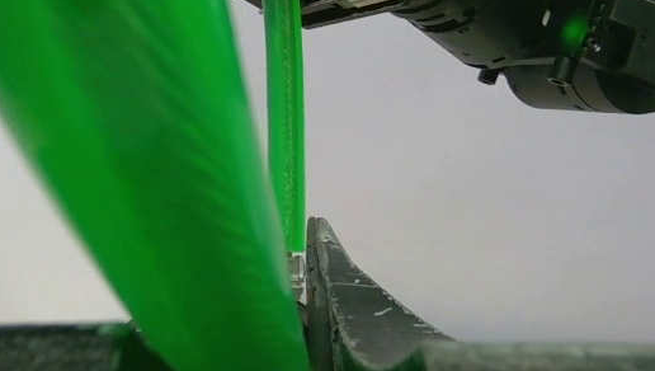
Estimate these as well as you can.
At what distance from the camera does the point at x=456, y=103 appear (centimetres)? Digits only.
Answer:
76.3
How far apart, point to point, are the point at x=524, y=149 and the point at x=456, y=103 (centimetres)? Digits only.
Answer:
10.7
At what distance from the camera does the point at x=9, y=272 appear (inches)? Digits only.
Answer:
26.4
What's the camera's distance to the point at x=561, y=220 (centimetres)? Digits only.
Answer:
74.3
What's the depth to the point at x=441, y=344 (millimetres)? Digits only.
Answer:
35
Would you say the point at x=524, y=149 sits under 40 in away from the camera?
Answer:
Yes
